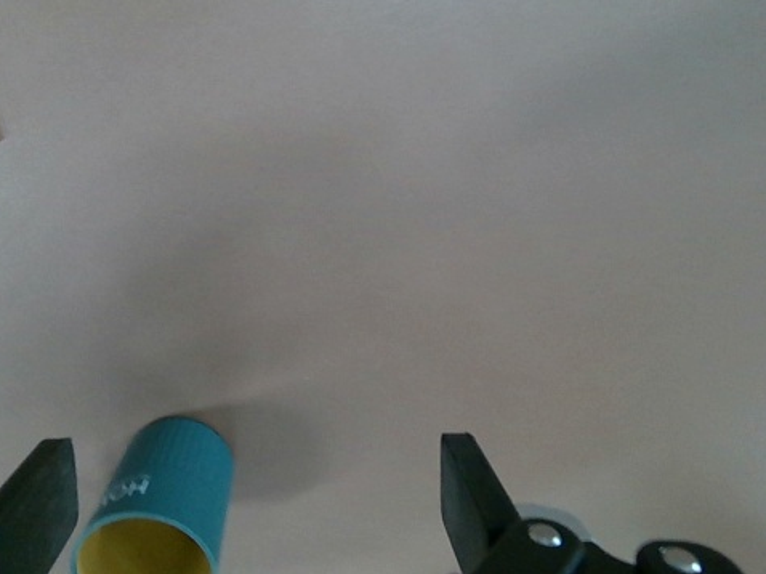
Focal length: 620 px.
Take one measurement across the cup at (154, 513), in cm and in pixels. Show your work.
Real size ≈ 7.1 cm
Endpoints: (100, 503), (225, 526)
Size in pixels = √((225 - 100)² + (526 - 503)²) = 127 px
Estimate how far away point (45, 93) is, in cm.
36.8
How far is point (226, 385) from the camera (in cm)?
41.6
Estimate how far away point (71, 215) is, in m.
0.39
